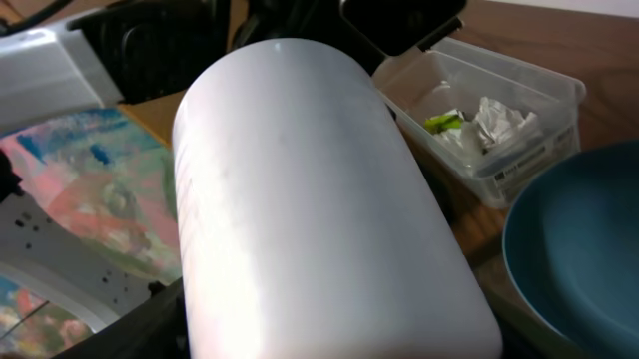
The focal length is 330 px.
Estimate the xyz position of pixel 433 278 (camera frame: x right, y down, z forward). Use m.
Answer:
(0.023, 0.020, 0.065)

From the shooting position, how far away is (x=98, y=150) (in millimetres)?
885

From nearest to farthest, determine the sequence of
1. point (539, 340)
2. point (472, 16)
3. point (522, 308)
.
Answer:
point (539, 340)
point (522, 308)
point (472, 16)

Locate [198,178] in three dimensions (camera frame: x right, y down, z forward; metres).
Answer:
(-0.030, 0.000, 0.081)

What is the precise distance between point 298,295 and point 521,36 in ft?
2.114

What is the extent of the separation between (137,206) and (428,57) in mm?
935

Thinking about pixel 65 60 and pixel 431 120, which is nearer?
pixel 65 60

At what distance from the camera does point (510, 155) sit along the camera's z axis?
0.315 meters

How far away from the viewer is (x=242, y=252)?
65 mm

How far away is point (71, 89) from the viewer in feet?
0.680

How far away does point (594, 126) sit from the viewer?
364mm

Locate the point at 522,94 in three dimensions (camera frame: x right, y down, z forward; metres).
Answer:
(0.242, -0.098, 0.378)

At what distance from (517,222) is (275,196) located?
0.314 metres

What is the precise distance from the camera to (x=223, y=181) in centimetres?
7.6

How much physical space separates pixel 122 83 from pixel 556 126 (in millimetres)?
365

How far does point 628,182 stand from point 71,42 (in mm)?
448

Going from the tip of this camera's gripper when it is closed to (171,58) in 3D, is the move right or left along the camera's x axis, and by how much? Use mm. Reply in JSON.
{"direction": "left", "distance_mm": 91}

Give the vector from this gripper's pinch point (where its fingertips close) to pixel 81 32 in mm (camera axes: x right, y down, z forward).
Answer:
(-138, -121, 94)

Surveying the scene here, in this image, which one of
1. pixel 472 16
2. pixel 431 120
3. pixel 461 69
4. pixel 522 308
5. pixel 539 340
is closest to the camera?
pixel 539 340

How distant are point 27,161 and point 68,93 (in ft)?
3.000

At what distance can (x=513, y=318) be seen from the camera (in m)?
0.065

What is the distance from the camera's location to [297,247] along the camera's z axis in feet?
0.205

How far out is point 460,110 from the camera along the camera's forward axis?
1.670ft

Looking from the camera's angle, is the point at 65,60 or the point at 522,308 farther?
the point at 522,308

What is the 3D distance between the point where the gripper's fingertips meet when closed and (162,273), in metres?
1.267

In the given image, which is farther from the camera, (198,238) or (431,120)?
(431,120)

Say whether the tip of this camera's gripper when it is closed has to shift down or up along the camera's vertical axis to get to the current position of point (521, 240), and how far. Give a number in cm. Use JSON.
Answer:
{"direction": "down", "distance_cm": 2.5}
